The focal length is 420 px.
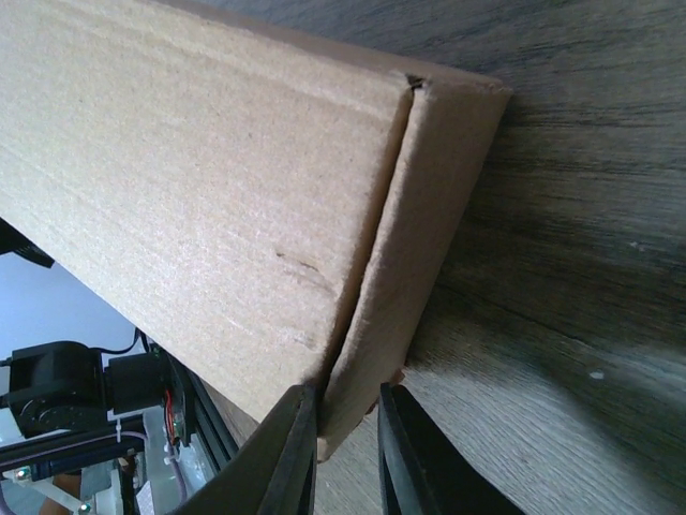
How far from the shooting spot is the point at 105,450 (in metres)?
0.784

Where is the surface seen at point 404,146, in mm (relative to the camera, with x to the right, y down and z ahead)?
(11, -19, 71)

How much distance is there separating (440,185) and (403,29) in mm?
70

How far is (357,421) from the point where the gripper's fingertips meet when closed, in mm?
24

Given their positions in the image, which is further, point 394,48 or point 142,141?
point 394,48

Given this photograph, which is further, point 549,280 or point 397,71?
point 549,280

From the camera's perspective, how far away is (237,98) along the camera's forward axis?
86 millimetres

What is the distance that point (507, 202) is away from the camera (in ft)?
0.336

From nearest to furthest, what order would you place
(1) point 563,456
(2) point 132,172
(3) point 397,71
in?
(3) point 397,71
(1) point 563,456
(2) point 132,172

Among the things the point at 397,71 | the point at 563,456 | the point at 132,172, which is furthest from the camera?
the point at 132,172

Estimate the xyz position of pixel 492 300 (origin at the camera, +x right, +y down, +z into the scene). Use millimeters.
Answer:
(39, 11, 108)

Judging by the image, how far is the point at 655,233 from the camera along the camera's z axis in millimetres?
76

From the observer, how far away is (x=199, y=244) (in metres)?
0.107

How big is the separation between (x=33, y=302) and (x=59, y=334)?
0.066 metres

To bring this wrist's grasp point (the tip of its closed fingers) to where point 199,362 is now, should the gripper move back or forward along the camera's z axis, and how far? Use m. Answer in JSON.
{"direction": "forward", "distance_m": 0.029}

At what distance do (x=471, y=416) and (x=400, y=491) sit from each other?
0.181ft

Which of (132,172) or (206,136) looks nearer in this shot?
(206,136)

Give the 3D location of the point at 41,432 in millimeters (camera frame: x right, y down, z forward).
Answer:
(-300, 175, 414)

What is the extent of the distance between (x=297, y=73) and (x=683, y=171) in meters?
0.071

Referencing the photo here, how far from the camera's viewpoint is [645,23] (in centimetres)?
7.6

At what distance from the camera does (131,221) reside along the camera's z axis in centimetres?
12.4

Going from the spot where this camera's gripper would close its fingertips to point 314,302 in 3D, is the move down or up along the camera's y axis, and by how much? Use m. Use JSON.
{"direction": "up", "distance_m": 0.025}

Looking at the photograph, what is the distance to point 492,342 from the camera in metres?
0.109

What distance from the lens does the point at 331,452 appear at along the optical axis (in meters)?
0.107

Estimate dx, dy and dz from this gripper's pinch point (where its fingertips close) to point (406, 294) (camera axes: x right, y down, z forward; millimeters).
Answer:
(15, -25, 8)

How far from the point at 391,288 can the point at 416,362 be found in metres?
0.053

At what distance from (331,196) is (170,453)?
1.700 feet
